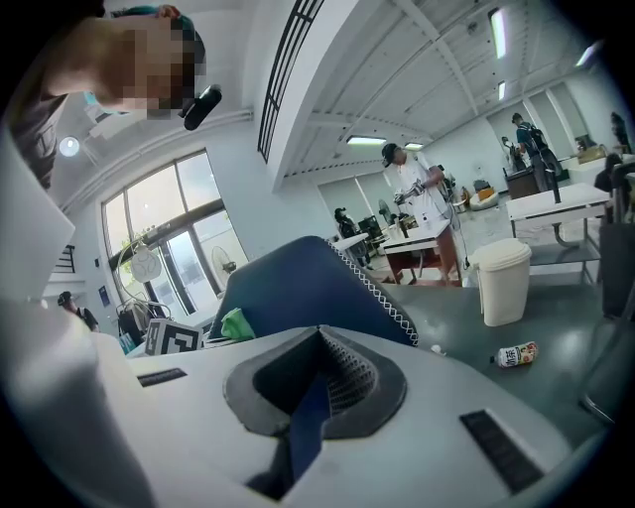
the depth at point x=317, y=131? Use feet. A rough figure will do. Around 8 ft.
Determine whether point x=271, y=230 is positioned at a distance of less than 20 ft from the camera. Yes
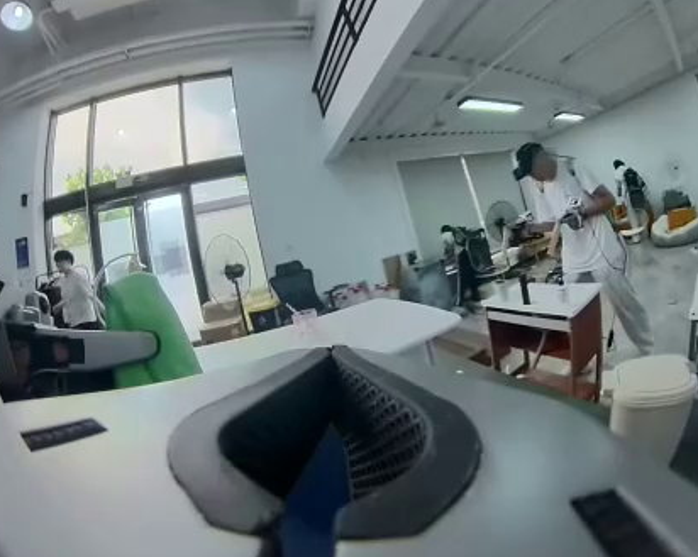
the depth at point x=276, y=258? Use feet. A rough figure will do. Around 11 ft.
Determine whether point x=365, y=305 is positioned at a distance of less than 2 ft from the camera. No
